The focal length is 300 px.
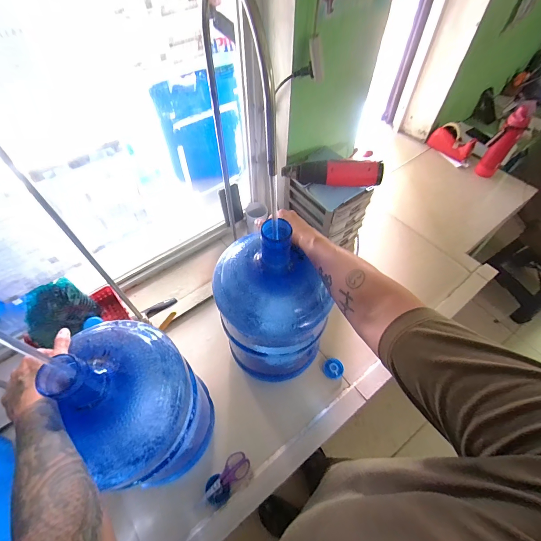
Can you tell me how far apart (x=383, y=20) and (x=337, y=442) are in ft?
5.058

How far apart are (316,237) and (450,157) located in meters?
1.162

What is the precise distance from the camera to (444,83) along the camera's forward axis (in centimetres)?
118.6

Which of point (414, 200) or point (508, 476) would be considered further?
point (414, 200)

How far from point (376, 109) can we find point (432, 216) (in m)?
0.681

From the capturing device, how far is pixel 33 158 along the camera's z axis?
60.8cm

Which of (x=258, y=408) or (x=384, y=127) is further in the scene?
(x=384, y=127)

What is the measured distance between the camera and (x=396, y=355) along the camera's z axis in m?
0.307

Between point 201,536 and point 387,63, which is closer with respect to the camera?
point 201,536

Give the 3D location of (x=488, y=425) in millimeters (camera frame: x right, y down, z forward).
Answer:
(171, 122, 236)

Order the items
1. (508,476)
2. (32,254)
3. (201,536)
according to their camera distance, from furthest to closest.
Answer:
(32,254)
(201,536)
(508,476)

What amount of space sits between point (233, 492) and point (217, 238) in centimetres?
75.5

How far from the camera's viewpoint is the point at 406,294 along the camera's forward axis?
0.352 m

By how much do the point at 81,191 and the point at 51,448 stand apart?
22.91 inches

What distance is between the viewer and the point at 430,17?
44.42 inches

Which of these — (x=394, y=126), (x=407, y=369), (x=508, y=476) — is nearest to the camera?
(x=508, y=476)

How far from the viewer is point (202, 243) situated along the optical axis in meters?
1.088

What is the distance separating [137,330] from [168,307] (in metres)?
0.424

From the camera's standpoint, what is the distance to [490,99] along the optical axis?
1491 mm

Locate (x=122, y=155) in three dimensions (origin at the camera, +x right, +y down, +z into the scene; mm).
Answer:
(-357, -278, 727)

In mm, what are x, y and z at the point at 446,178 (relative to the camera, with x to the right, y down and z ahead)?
(772, -404, 1313)

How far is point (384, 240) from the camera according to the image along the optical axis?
4.023ft

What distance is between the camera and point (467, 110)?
1478 mm
